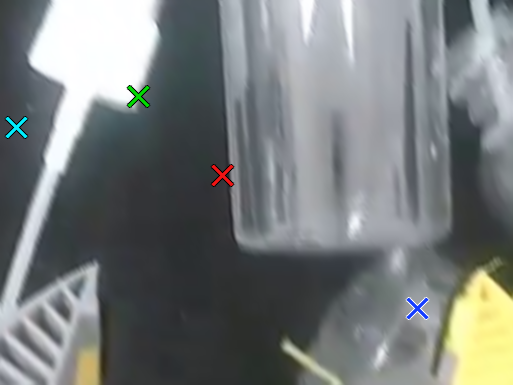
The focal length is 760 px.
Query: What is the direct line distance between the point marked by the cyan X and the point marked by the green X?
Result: around 2.9cm
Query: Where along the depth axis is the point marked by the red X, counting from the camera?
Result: around 17.4cm
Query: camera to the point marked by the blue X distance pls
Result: around 17.1cm
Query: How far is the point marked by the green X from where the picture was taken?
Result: around 17.4cm
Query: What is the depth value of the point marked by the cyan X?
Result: around 17.0cm
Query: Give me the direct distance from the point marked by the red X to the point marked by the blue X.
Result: around 5.2cm
